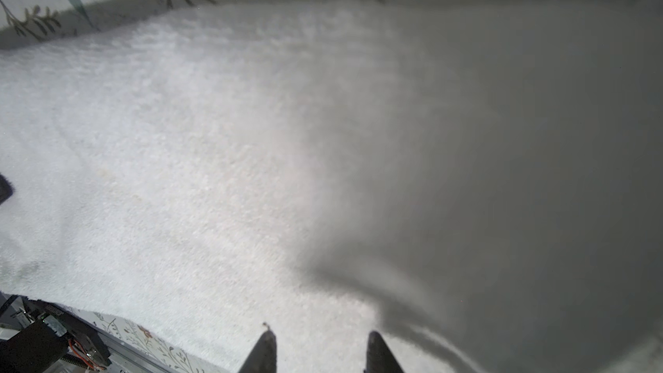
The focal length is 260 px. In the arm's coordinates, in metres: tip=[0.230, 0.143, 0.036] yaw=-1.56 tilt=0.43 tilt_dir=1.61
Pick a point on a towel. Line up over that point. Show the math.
Towel: at (331, 171)
Where the gripper would land: (345, 288)
Offset right in the picture ≈ -0.006 m
Offset up in the picture ≈ 0.053 m
Picture right, in the arm's axes = (cos(yaw), sin(yaw)) = (cos(-1.56), sin(-1.56)) = (0.011, -1.000)
Picture up, in the arm's axes = (-sin(yaw), cos(yaw)) = (1.000, 0.011)
Move = offset right × picture right + offset up × picture up = -0.006 × (0.011, -1.000) + 0.053 × (1.000, 0.011) = (0.053, 0.007) m
Target = tip + move = (0.230, 0.143) + (0.053, 0.007) = (0.283, 0.150) m
Distance to move = √(0.053² + 0.007²) = 0.053 m
Lined up already (within 0.02 m)? 0.053 ≥ 0.02, so no
